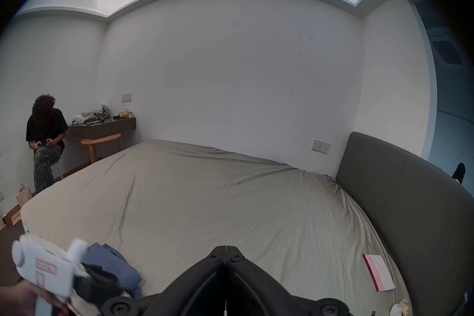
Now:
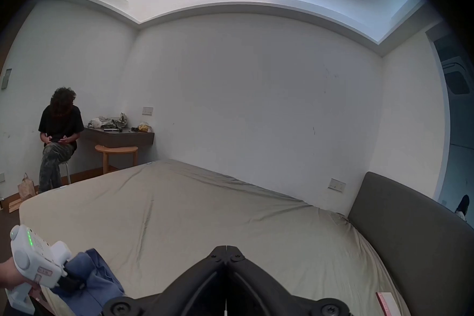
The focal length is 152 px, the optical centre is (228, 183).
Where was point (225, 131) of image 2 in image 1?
[201, 104]
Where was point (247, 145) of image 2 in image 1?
[225, 115]
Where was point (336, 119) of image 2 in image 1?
[314, 81]
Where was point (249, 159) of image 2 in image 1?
[228, 128]
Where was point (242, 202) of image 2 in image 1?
[221, 169]
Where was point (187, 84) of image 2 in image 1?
[160, 65]
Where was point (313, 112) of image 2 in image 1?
[289, 75]
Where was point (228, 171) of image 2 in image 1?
[209, 143]
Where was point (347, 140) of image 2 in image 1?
[328, 100]
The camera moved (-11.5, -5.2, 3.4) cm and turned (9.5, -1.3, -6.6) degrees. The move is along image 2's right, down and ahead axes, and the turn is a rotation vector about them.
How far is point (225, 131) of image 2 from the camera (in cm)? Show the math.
Match in image 1: (201, 104)
Lens distortion: too large to triangulate
Estimated depth ≈ 136.6 cm
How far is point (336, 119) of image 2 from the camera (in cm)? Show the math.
Match in image 1: (314, 81)
Lens distortion: too large to triangulate
Estimated depth ≈ 105.5 cm
